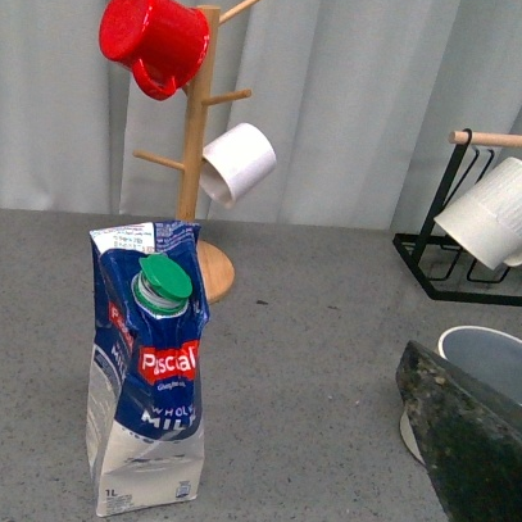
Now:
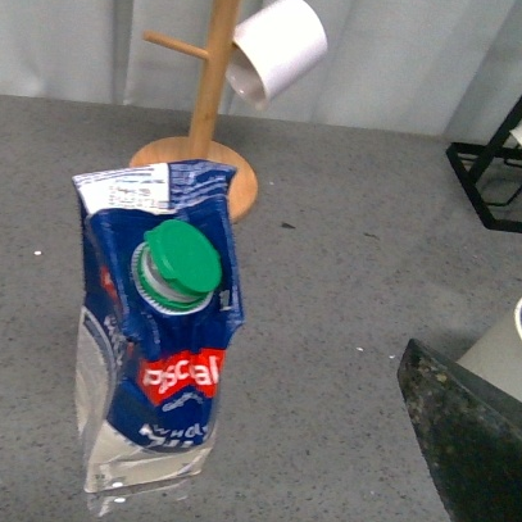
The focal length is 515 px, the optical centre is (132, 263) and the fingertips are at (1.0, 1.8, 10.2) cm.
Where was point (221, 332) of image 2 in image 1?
[195, 329]
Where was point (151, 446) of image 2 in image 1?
[151, 432]
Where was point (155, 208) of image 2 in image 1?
[145, 251]
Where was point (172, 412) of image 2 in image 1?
[164, 392]
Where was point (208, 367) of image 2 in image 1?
[188, 356]
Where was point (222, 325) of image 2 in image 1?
[195, 324]
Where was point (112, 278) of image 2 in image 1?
[117, 303]
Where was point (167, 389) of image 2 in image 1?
[160, 373]
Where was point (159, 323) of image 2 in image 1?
[152, 325]
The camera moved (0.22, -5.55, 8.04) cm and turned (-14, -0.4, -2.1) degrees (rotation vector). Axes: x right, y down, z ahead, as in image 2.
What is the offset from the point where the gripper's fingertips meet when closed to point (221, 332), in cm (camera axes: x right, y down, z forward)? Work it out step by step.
Same point in image 1: (195, 329)
Lens distortion: small
Corrected for the turn = (195, 329) rotated by (14, 0.4, 2.1) degrees = (198, 205)
Shift in y = 205 - 332 = -127 px
Pixels from centre = 205 - 263 = -58 px
Depth = (focal length * move down - pixels from centre * move ahead) / shift = (515 * (-5.55) - (-58) * 8.04) / (-127) = (-2858.25 - (-466.32)) / (-127) = -2391.93 / (-127) = 18.8 cm
Right of the camera = (x - centre x) * depth / focal length = (221 - 132) * 18.8 / 515 = 3.2 cm
Down from the camera = (y - centre y) * depth / focal length = (332 - 263) * 18.8 / 515 = 2.5 cm
Offset = (right, down, depth) - fingertips = (3.2, 2.5, 18.8) - (1.0, 1.8, 10.2) = (2.2, 0.7, 8.6) cm
Between the fingers? no
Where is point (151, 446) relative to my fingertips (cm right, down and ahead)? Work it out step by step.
Same point in image 1: (151, 432)
Lens distortion: small
Corrected for the turn = (151, 432) rotated by (14, 0.4, 2.1) degrees = (150, 301)
Shift in y = 301 - 446 = -145 px
Pixels from centre = 301 - 263 = 38 px
Depth = (focal length * move down - pixels from centre * move ahead) / shift = (515 * (-5.55) - 38 * 8.04) / (-145) = (-2858.25 - 305.52) / (-145) = -3163.77 / (-145) = 21.8 cm
Right of the camera = (x - centre x) * depth / focal length = (151 - 132) * 21.8 / 515 = 0.8 cm
Down from the camera = (y - centre y) * depth / focal length = (446 - 263) * 21.8 / 515 = 7.7 cm
Offset = (right, down, depth) - fingertips = (0.8, 7.7, 21.8) - (1.0, 1.8, 10.2) = (-0.2, 5.9, 11.6) cm
Between the fingers? no
